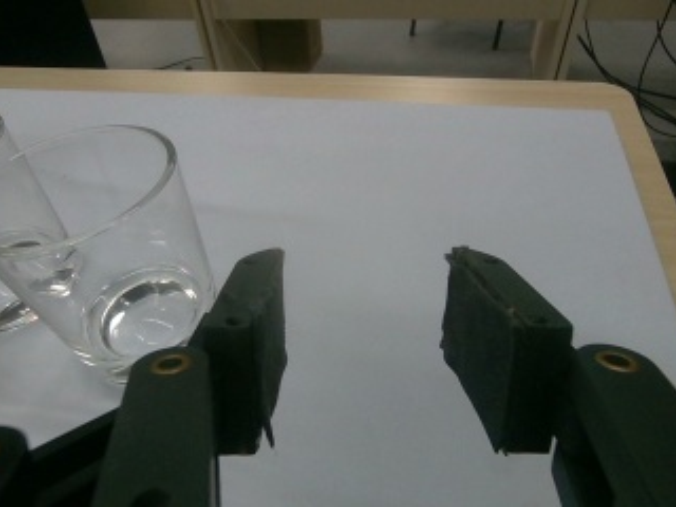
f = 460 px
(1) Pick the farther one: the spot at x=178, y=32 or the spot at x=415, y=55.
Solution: spot at x=178, y=32
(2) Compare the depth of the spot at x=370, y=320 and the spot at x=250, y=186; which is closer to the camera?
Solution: spot at x=370, y=320
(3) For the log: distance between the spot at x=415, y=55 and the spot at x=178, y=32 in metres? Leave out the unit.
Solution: 1.350
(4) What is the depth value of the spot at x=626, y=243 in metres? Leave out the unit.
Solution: 0.231
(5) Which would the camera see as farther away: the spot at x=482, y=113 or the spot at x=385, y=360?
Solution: spot at x=482, y=113
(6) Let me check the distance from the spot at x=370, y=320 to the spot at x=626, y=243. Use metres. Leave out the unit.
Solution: 0.135
